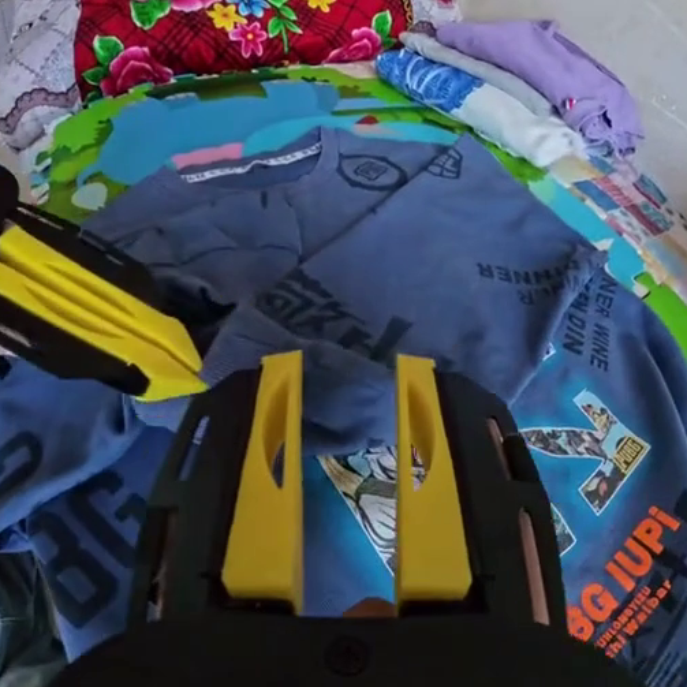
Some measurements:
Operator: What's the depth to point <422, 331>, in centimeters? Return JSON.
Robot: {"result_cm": 30.5}
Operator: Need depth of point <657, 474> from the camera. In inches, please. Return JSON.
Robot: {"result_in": 9.3}
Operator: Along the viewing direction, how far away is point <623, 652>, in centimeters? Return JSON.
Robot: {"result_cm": 16.1}
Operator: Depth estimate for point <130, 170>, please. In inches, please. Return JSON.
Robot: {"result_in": 17.1}
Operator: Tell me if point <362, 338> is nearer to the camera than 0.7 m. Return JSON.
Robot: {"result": true}
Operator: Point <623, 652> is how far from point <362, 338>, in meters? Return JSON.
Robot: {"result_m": 0.300}
